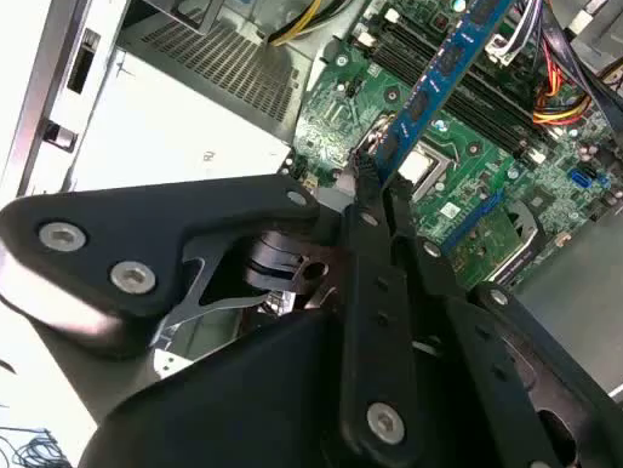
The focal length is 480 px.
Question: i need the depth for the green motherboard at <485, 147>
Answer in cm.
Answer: 35.2 centimetres.

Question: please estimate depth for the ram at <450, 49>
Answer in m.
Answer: 0.152 metres.

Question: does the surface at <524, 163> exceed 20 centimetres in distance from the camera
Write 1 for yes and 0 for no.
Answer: 1

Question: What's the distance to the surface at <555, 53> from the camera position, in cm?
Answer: 26.1 centimetres.

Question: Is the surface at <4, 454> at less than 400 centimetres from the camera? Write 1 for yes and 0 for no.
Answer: 1

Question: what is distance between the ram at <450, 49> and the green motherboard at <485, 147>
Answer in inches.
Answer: 8.5 inches.

